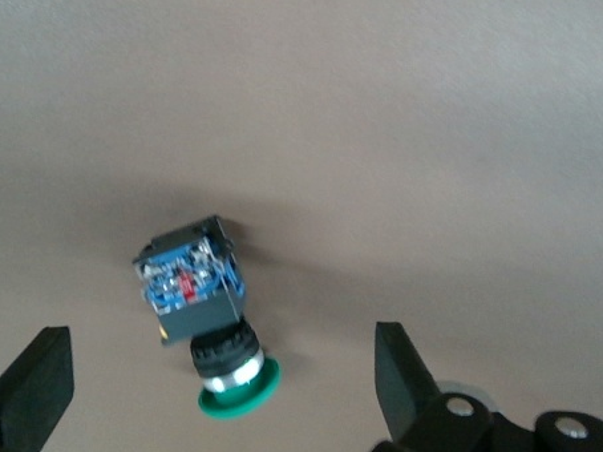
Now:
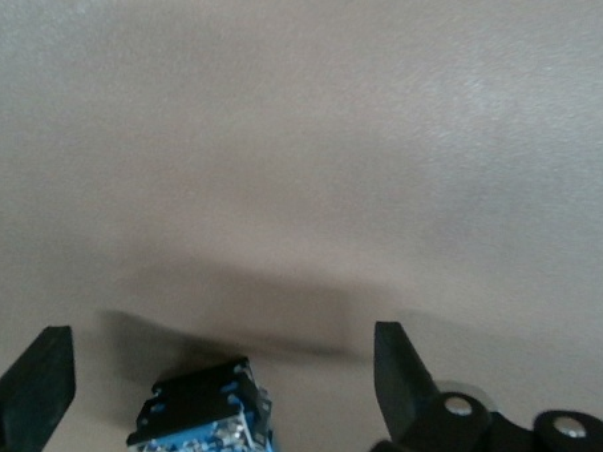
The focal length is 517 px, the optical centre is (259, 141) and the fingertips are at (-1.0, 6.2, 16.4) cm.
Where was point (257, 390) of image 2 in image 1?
[222, 235]
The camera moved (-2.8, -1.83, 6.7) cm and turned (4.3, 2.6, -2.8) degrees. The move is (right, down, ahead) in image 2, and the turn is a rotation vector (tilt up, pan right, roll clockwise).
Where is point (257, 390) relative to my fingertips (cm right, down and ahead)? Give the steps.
Match in image 1: (222, 235)
Lens distortion: small
Without the rotation = (222, 235) rotated by (-4.3, -2.6, 2.8) degrees = (192, 274)
Shift in y = 274 - 390 = -116 px
Pixels from centre = 274 - 141 = 133 px
Depth = (focal length * move down - pixels from centre * move ahead) / shift = (517 * (-1.83) - 133 * 6.7) / (-116) = (-946.11 - 891.1) / (-116) = -1837.21 / (-116) = 15.8 cm
Right of the camera = (x - centre x) * depth / focal length = (257 - 259) * 15.8 / 517 = -0.1 cm
Down from the camera = (y - centre y) * depth / focal length = (390 - 141) * 15.8 / 517 = 7.6 cm
From the fingertips = (right, down, depth) - fingertips = (-0.1, 7.6, 15.8) - (-1.0, 6.2, 16.4) = (0.9, 1.4, -0.6) cm
Between the fingers? maybe
